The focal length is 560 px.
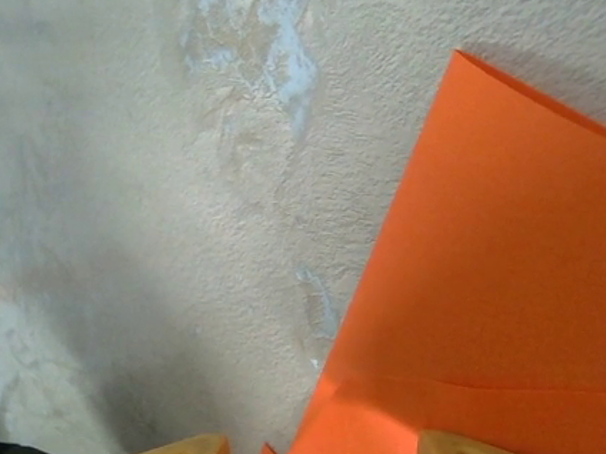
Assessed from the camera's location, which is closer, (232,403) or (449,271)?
(449,271)

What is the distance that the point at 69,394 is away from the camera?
243mm

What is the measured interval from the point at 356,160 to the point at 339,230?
0.043 ft

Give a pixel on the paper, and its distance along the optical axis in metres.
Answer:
(553, 316), 0.070 metres

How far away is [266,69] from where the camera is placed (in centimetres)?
10.3

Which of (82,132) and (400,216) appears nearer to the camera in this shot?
(400,216)

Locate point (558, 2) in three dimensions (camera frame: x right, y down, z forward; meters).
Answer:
(0.029, -0.026, 0.064)

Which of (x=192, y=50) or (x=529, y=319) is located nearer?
(x=529, y=319)

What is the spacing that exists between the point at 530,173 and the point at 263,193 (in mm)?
56

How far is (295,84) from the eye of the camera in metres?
0.099

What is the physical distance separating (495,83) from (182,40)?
7.5 centimetres

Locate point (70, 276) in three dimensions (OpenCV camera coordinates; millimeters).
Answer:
(-85, 18, 207)

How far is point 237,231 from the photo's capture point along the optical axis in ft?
0.399

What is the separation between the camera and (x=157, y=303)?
0.158 m

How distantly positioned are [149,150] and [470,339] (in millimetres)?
95

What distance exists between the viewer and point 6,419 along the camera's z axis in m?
0.365

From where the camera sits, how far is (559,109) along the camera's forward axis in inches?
2.59

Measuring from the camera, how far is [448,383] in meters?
0.085
